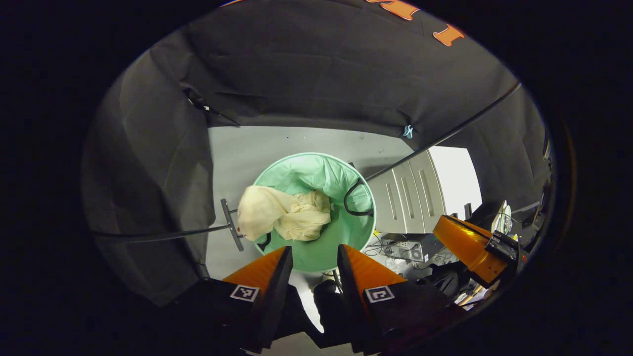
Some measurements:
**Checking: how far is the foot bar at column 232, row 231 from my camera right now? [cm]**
69.5 cm

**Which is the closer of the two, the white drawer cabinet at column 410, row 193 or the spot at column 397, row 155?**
the white drawer cabinet at column 410, row 193

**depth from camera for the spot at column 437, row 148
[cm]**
52.2 cm

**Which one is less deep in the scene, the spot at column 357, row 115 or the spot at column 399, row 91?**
the spot at column 399, row 91

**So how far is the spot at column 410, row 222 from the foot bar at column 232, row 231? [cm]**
88.6 cm

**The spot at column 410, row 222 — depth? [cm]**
62.7 cm

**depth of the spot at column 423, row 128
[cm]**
86.7 cm

